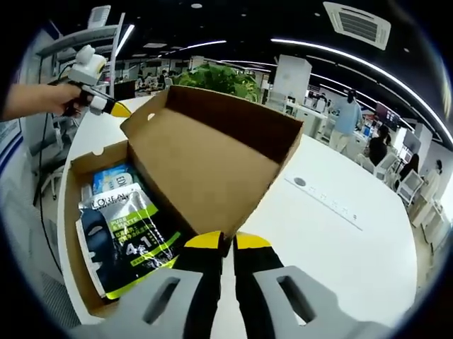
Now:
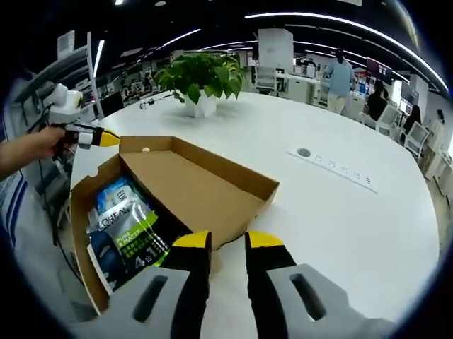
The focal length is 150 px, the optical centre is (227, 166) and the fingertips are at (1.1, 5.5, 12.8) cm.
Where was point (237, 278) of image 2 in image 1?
[225, 280]
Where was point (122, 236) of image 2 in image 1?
[117, 220]
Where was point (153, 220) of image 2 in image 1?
[153, 212]
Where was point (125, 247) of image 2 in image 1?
[119, 231]
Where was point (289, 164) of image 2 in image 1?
[285, 190]
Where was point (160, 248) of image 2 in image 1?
[155, 240]
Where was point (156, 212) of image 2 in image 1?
[156, 205]
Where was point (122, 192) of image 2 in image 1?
[122, 178]
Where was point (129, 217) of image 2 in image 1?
[128, 204]
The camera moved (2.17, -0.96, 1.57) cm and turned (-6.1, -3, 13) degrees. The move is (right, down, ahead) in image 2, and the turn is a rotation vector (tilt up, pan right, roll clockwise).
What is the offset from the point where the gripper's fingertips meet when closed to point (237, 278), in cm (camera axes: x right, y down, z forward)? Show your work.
In image 1: (225, 280)
Lens distortion: too large to triangulate
Depth by eye ≈ 16.0 cm
Right of the camera ≈ 1.4 cm
Down from the camera ≈ 15.2 cm
From the fingertips = (right, down, depth) − fingertips = (1.4, 15.2, 16.0) − (1.1, 5.5, 12.8) = (0.3, 9.7, 3.2) cm
Between the fingers? no
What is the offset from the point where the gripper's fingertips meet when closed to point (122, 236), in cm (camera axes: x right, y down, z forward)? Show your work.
In image 1: (117, 220)
Lens distortion: too large to triangulate
Depth by eye ≈ 14.5 cm
Right of the camera ≈ -13.9 cm
Down from the camera ≈ 9.3 cm
From the fingertips = (right, down, depth) − fingertips = (-13.9, 9.3, 14.5) − (1.1, 5.5, 12.8) = (-15.0, 3.8, 1.7) cm
Between the fingers? no
